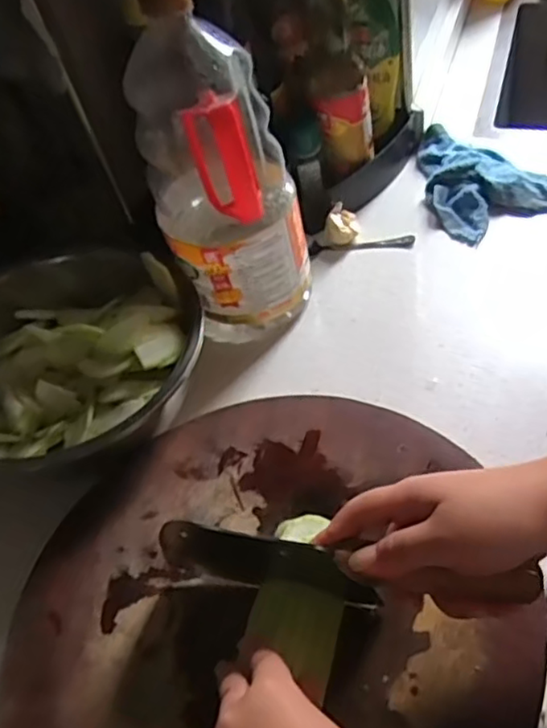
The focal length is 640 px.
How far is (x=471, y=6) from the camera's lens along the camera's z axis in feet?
3.27

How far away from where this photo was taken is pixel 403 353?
584 millimetres

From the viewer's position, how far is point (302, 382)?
57.4 centimetres

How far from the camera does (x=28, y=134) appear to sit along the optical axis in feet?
2.05

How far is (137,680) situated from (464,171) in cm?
58.2

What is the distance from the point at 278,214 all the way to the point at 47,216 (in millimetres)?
251

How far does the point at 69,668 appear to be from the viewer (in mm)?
418

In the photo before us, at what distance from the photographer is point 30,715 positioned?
407 millimetres

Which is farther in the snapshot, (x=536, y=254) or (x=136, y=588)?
(x=536, y=254)

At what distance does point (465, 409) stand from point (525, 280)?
6.85 inches

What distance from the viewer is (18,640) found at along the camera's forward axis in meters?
0.45

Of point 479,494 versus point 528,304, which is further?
point 528,304

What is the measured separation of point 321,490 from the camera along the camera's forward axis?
463mm

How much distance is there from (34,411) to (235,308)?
0.19 m

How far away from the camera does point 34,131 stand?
2.044 ft

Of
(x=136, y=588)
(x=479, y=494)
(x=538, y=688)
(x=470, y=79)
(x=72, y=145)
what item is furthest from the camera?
(x=470, y=79)

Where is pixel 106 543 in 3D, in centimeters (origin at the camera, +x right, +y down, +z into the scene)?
(-11.3, 12.9, 47.2)

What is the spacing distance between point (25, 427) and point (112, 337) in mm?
99

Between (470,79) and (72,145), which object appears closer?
(72,145)

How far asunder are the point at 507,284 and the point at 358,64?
0.27m

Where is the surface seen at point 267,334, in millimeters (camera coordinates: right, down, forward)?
(1, -26, 625)

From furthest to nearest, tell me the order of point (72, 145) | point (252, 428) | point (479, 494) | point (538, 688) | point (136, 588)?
point (72, 145) → point (252, 428) → point (136, 588) → point (538, 688) → point (479, 494)

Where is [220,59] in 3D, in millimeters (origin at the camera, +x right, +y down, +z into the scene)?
(-31, -210, 471)
